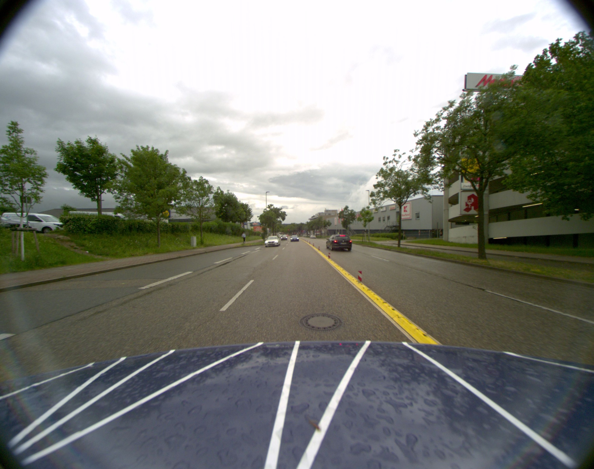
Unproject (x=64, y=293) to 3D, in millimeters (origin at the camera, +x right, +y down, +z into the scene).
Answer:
(-7251, 1773, 6486)

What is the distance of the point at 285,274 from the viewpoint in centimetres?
877

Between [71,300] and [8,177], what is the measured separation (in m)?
8.28

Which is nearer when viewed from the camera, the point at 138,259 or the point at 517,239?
the point at 138,259

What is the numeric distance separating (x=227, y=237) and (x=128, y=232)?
22131 mm

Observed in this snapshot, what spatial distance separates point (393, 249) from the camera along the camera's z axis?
18.8 meters

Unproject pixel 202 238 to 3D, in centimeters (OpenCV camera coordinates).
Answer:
(-1270, 22, 2773)

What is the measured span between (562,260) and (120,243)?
98.6 ft

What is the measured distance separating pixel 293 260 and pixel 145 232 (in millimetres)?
18087

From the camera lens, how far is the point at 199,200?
83.1ft

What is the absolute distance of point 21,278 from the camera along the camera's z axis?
26.3 ft

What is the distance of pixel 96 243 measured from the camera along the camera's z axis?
606 inches

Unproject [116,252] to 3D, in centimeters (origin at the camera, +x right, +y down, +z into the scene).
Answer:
(-1290, 114, 1485)

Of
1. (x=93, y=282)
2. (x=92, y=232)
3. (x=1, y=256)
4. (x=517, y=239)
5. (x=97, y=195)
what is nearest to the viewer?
(x=93, y=282)

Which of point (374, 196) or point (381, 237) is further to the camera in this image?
point (381, 237)

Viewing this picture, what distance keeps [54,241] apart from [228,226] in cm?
3008

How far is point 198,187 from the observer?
1065 inches

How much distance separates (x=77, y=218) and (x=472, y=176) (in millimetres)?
25259

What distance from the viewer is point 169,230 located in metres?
25.7

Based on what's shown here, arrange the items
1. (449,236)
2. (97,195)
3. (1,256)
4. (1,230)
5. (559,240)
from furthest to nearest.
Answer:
(449,236) > (559,240) > (97,195) > (1,230) > (1,256)

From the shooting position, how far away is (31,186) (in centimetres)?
1006

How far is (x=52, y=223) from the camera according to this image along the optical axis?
55.8 feet

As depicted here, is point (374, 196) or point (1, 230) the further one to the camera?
point (374, 196)
